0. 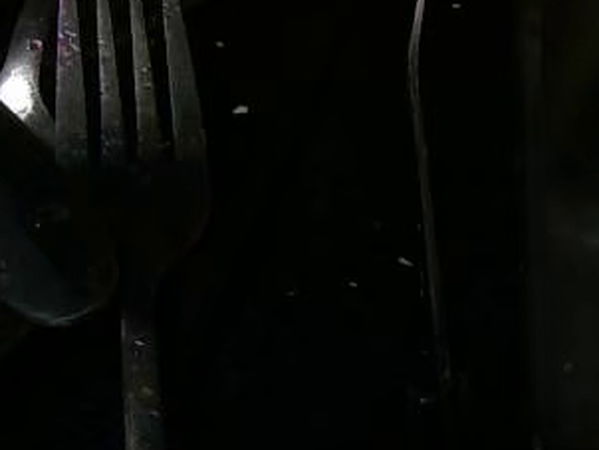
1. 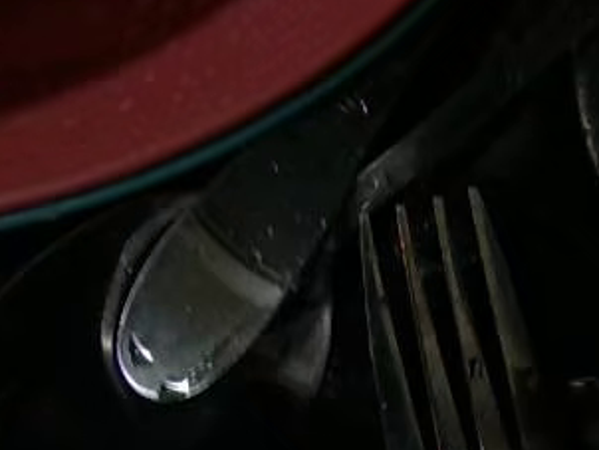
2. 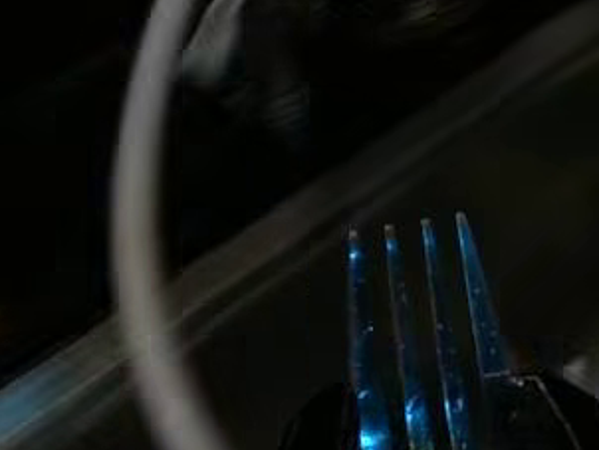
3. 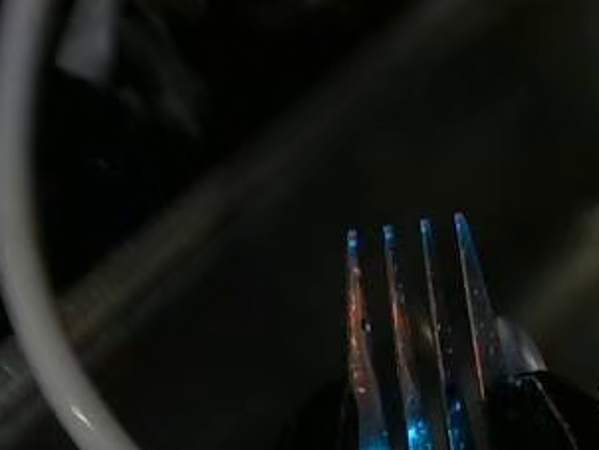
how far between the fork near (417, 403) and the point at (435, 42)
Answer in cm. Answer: The vector from the fork near (417, 403) to the point at (435, 42) has a length of 34.9 centimeters.
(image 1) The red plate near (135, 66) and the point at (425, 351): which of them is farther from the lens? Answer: From the camera's viewpoint, the farther of the red plate near (135, 66) and the point at (425, 351) is the red plate near (135, 66).
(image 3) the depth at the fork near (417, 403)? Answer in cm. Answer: From the look of it, the fork near (417, 403) is 10.3 centimeters from the camera.
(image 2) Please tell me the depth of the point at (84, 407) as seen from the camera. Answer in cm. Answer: The point at (84, 407) has a depth from the camera of 31.7 centimeters.
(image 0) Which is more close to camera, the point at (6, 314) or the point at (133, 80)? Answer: Looking at the point at (6, 314) and the point at (133, 80), what sits nearer the lens is the point at (6, 314).
